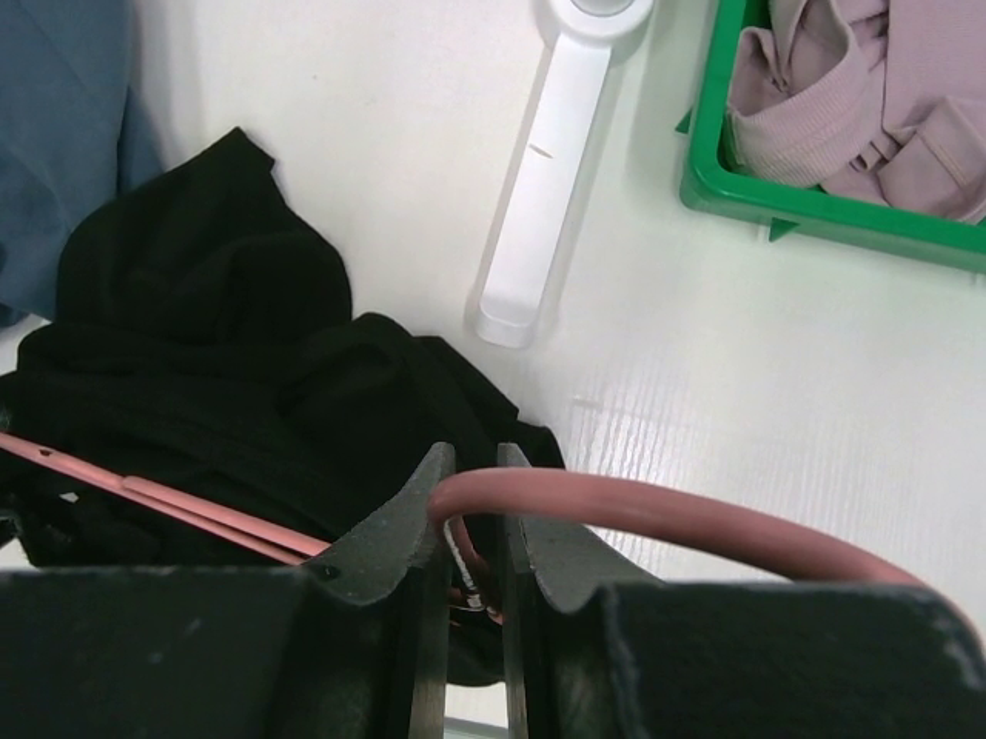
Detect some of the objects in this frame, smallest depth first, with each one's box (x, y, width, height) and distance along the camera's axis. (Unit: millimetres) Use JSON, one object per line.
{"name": "green plastic basket", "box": [679, 0, 307, 271], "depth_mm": 260}
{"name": "pink cloth", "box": [729, 0, 257, 223], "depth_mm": 269}
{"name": "blue cloth", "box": [0, 0, 160, 325], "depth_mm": 269}
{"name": "black cloth", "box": [0, 129, 562, 438], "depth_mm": 276}
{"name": "white plastic handle", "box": [476, 34, 136, 314], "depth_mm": 301}

